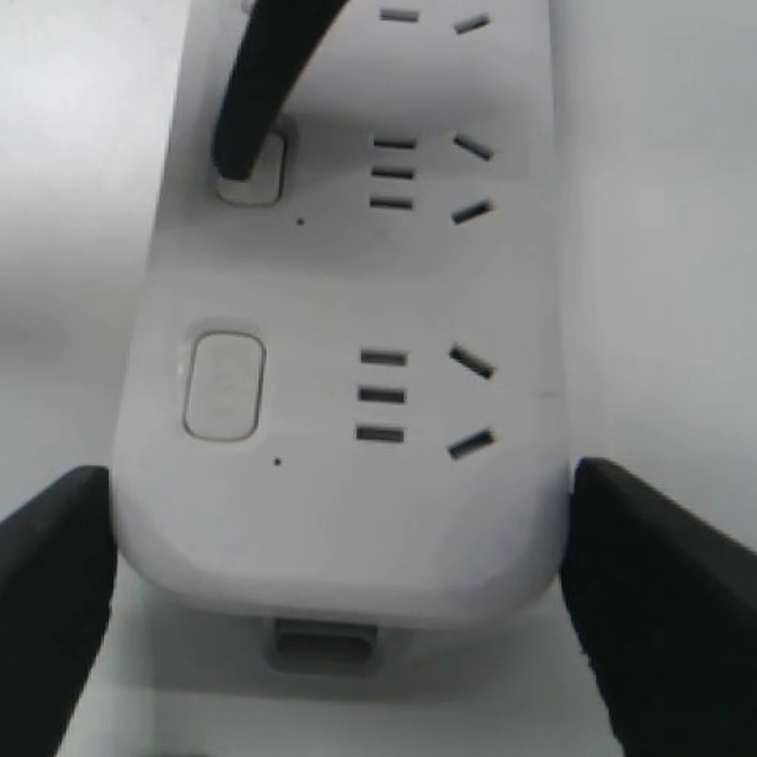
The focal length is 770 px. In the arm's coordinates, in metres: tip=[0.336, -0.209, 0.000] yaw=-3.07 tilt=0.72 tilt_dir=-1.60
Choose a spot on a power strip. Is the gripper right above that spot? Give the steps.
Power strip: pixel (341, 440)
Where the gripper would land: (343, 550)
Gap right in the picture ~ -0.002 m
Gap up in the picture ~ 0.012 m
Picture right, in the arm's axes = (cos(yaw), sin(yaw)) = (cos(-3.07), sin(-3.07)) = (-0.997, -0.072)
Picture up, in the arm's axes = (-sin(yaw), cos(yaw)) = (0.072, -0.997)
Move = gap right * picture right + gap up * picture up = -0.002 * (-0.997, -0.072) + 0.012 * (0.072, -0.997) = (0.003, -0.012) m
New position = tip + move = (0.336, -0.209) + (0.003, -0.012) = (0.339, -0.221) m
Distance to move = sqrt(0.003**2 + (-0.012)**2) = 0.012 m
Lined up (within 0.02 m)? 0.012 < 0.02, so yes
